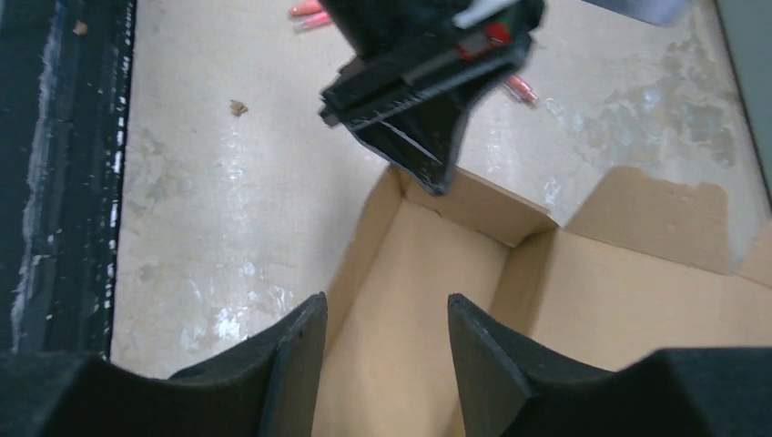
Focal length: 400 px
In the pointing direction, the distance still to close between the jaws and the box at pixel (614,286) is 4.8 cm.
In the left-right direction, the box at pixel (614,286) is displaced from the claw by 13.2 cm to the right.
